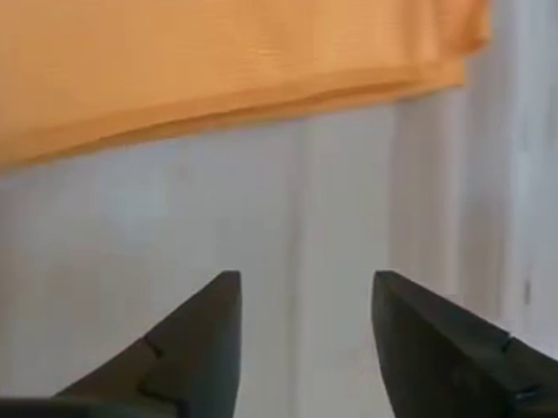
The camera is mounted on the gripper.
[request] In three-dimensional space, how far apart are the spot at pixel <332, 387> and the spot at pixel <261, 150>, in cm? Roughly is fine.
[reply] 9 centimeters
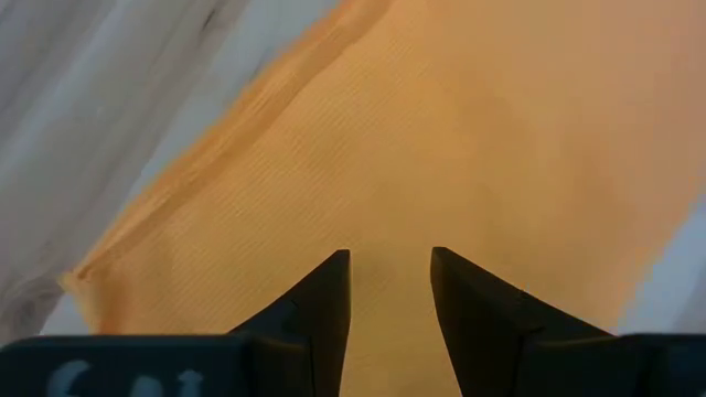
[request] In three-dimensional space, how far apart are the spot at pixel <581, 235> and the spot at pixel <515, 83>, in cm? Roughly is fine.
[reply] 7 centimeters
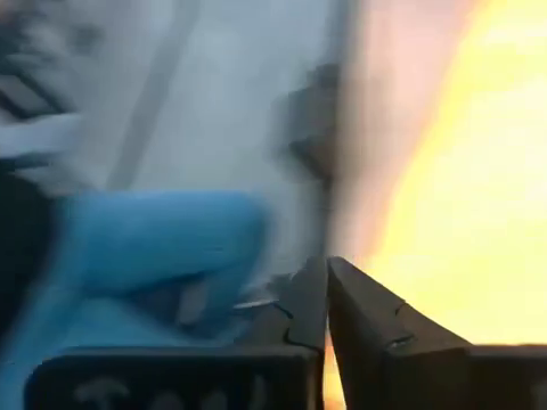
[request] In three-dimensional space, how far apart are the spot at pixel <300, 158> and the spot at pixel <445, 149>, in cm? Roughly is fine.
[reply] 9 centimeters
